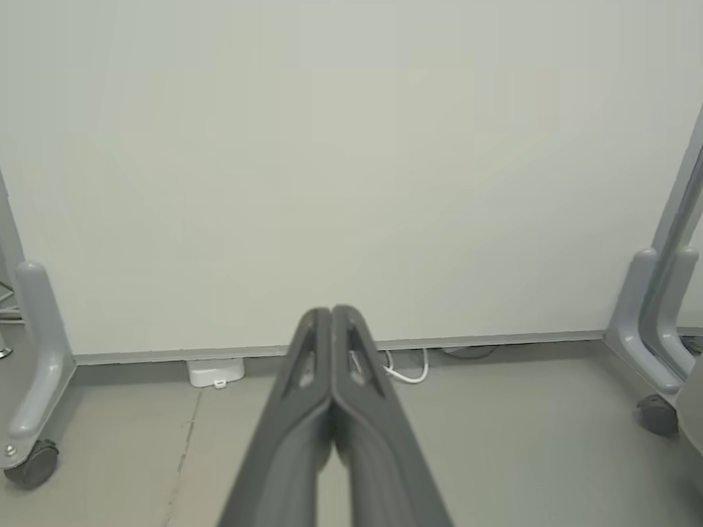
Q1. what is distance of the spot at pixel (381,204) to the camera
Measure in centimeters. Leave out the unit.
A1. 71.0

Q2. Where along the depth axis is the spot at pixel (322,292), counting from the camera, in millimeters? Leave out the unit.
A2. 763

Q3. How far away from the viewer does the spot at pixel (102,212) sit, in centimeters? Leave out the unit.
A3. 66.4

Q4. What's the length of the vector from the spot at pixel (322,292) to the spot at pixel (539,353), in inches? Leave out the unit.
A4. 18.3

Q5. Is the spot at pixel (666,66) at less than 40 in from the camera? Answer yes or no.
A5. Yes

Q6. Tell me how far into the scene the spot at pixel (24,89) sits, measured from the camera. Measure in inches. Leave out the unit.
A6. 23.0

